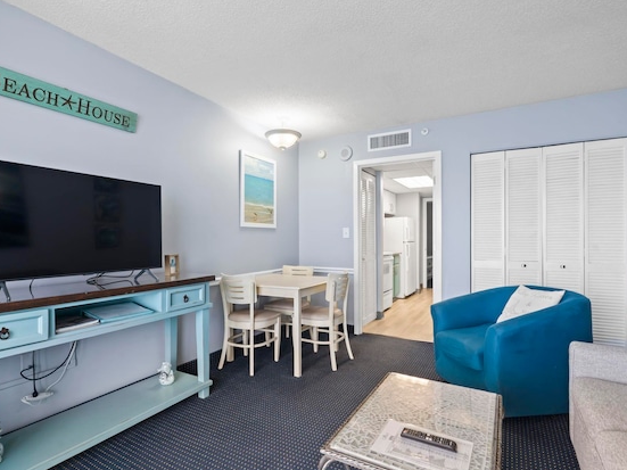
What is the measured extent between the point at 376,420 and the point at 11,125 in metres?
2.57

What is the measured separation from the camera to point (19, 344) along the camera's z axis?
5.15 feet

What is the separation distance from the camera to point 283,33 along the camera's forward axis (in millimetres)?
2273

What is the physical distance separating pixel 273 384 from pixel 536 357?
191cm

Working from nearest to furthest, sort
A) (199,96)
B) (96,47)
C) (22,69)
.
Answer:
(22,69)
(96,47)
(199,96)

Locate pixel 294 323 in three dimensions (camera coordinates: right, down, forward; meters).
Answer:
(-0.18, 0.79, 3.05)

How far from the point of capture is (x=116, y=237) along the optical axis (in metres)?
2.21

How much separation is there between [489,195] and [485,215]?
22 centimetres

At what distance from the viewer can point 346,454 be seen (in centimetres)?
126

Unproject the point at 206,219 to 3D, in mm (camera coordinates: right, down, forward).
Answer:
(-1042, -154, 3316)

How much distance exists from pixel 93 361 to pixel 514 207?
13.2 feet

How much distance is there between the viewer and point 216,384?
2.84 metres

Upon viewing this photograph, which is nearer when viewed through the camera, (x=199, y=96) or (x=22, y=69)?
(x=22, y=69)

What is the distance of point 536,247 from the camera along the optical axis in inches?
140

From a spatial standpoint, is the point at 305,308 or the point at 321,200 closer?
the point at 305,308

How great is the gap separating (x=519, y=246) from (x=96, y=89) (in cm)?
403

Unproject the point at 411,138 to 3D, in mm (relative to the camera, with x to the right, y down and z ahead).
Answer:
(1143, -1136, 4114)

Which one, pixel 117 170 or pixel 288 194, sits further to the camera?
pixel 288 194

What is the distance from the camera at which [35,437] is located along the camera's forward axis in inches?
72.6

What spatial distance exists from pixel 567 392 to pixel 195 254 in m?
3.01

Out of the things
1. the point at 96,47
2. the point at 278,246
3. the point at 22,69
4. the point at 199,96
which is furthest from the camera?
the point at 278,246

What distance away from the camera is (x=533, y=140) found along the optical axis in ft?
11.7

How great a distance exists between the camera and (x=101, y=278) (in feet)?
7.73
